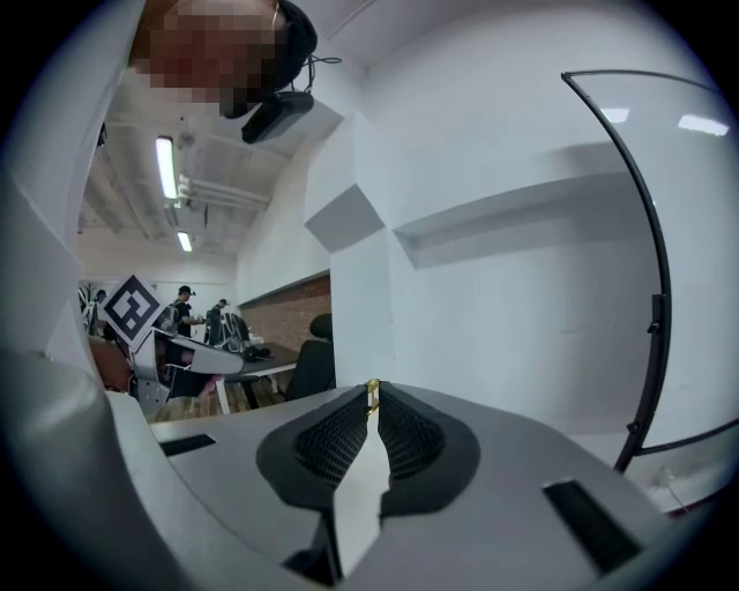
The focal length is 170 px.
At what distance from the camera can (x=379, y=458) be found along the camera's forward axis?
381 millimetres

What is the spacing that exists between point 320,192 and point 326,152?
9.47 inches

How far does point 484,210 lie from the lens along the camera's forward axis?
527 millimetres

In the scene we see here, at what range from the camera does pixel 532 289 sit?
0.457 meters

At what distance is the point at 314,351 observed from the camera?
43.45 inches

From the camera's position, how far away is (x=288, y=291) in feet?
5.788

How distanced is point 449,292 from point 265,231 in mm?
2537

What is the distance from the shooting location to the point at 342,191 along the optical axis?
597 millimetres

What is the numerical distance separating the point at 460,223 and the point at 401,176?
31.5 centimetres

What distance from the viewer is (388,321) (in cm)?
62.6

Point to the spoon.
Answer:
(373, 401)

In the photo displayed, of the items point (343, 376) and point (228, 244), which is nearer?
point (343, 376)

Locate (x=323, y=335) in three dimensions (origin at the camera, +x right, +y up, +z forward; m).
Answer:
(-0.314, -0.260, 1.118)

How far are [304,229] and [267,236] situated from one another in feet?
3.871

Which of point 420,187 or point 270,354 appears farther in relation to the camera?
point 270,354

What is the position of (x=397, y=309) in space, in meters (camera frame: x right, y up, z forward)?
(0.093, -0.050, 0.617)

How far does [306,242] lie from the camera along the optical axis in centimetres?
124.9

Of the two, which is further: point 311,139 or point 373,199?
point 311,139
